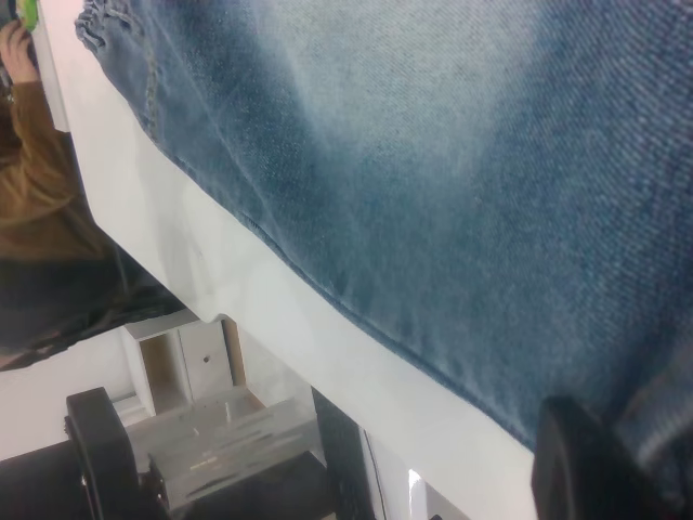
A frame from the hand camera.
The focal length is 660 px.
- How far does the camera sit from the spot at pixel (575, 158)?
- 15.1 cm
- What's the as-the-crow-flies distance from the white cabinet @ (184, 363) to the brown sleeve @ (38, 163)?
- 206.9 cm
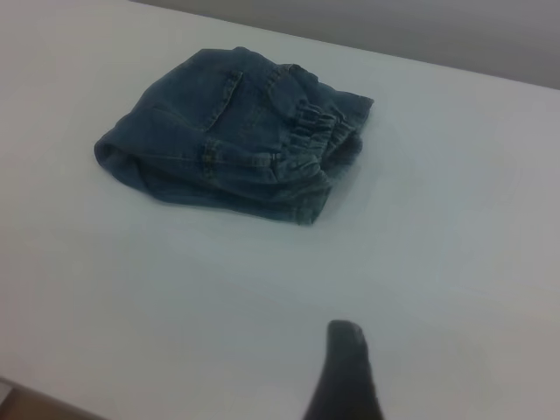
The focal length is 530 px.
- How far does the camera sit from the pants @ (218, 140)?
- 56.1 cm
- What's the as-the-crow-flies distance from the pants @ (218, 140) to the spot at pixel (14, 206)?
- 23.5 cm
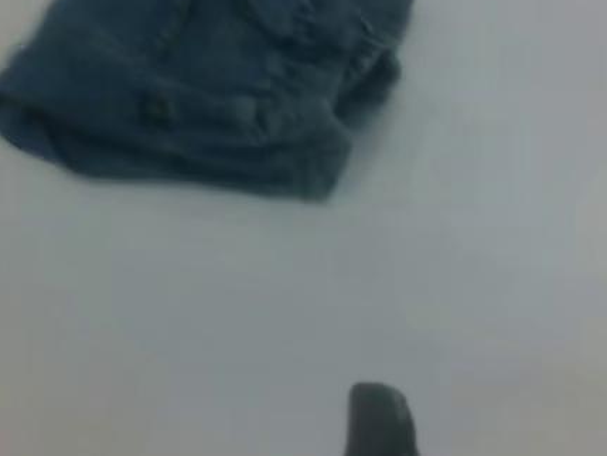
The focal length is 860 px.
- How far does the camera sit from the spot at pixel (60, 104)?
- 56.7 cm
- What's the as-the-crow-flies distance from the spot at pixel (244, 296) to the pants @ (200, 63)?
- 16.6 cm
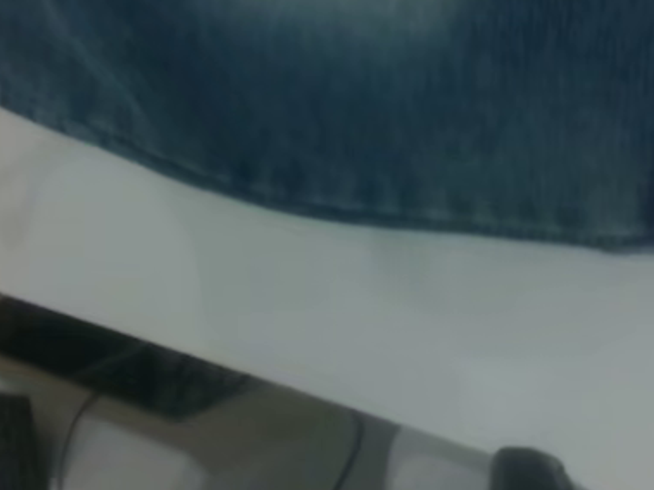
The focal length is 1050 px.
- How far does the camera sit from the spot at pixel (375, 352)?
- 33.5 cm
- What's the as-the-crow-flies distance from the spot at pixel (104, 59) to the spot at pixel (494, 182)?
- 15.6 cm
